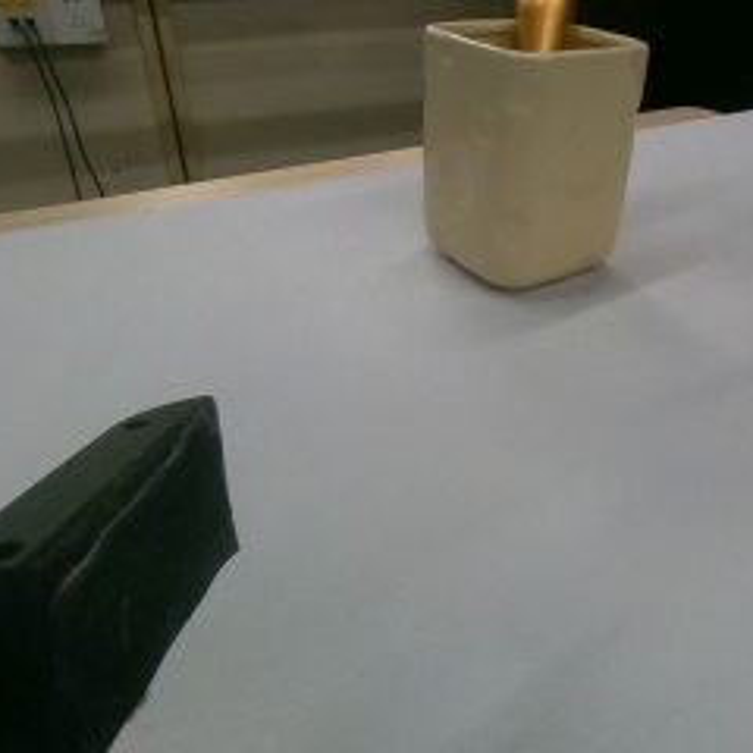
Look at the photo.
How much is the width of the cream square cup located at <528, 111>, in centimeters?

About 9.8 cm.

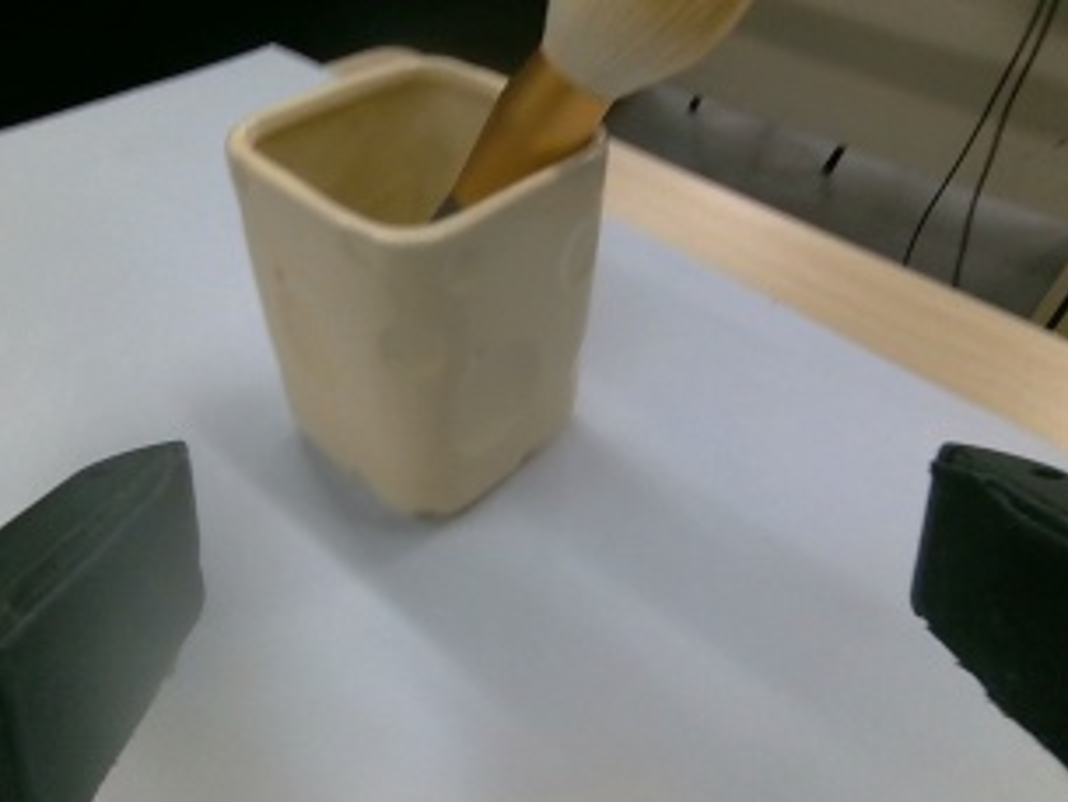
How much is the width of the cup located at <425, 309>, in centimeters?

About 9.6 cm.

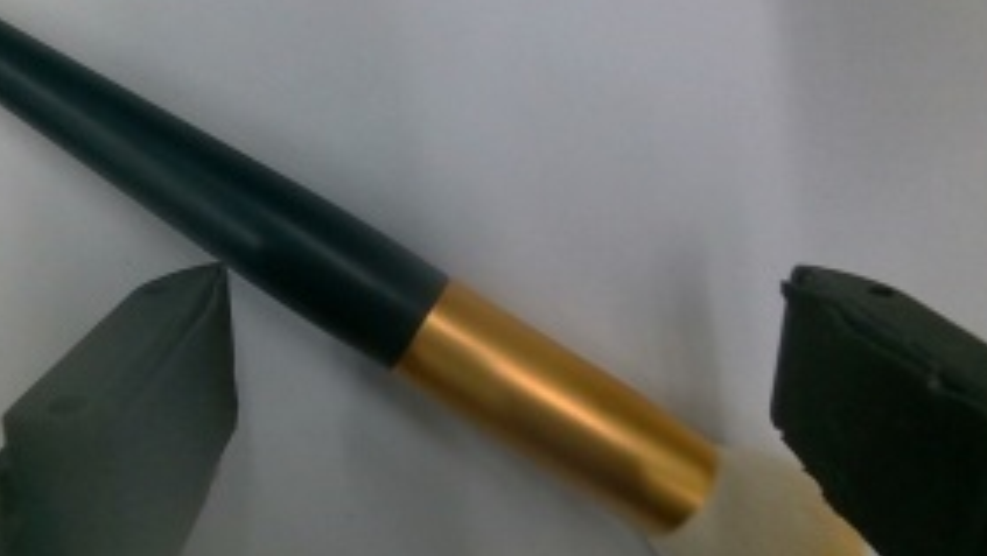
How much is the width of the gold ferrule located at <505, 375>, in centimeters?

About 1.5 cm.

